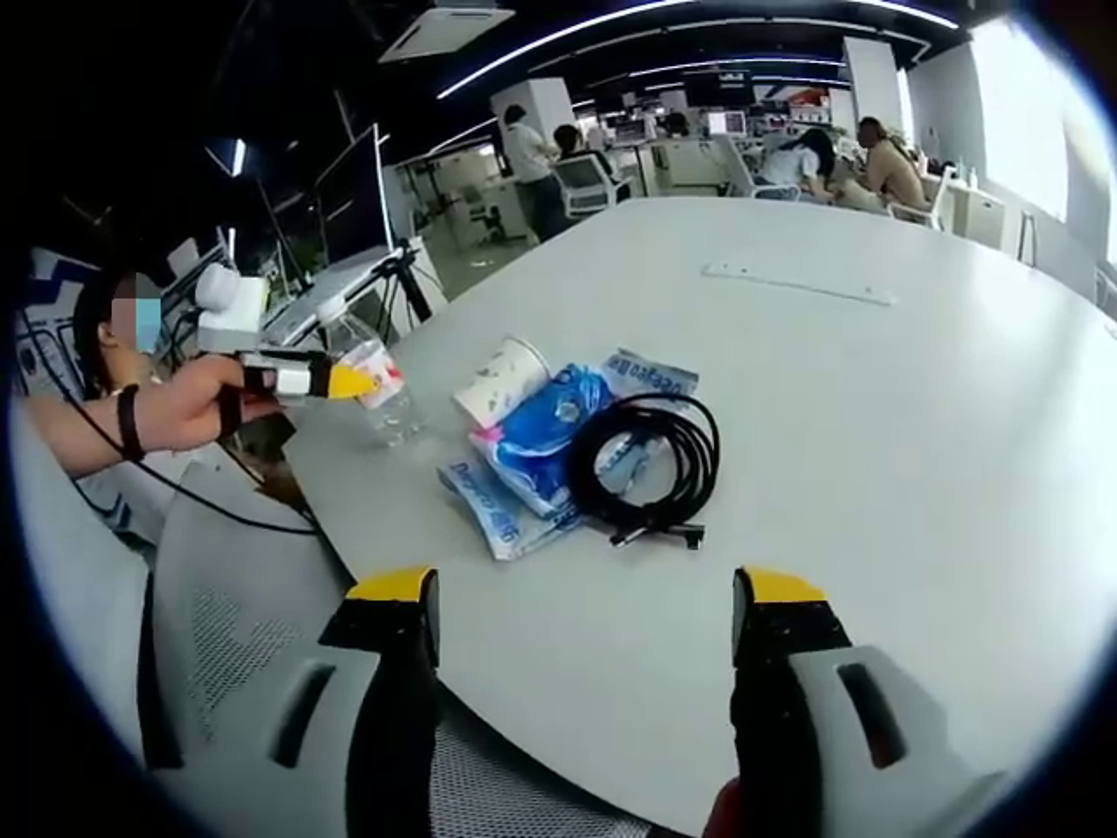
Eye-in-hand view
If the camera faces along -z, as in OpenGL, which would have the smaller z coordinate, the white strip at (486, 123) or the bottle at (355, 344)?
The white strip
If you ran a tape measure from the lens to each object, which of the bottle at (355, 344) or the white strip would give the smaller reading?
The bottle
Hit the bottle at (355, 344) from its right side, as seen in the image: would it move toward the picture's middle?
No
